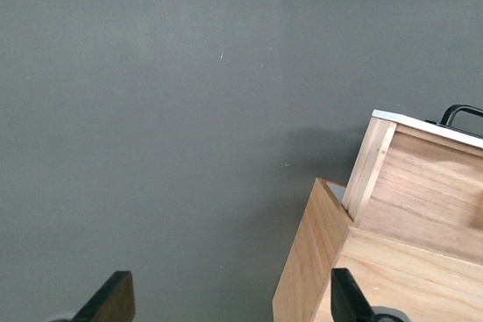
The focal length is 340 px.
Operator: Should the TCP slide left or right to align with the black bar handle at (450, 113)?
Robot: It's right for the black bar handle at (450, 113).
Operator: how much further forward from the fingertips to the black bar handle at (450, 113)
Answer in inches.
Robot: 9.7 inches or so.
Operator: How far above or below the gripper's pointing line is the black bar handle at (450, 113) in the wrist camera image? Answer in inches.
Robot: Move 3.9 inches up.
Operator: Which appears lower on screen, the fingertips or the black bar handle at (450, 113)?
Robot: The fingertips are lower in the image.
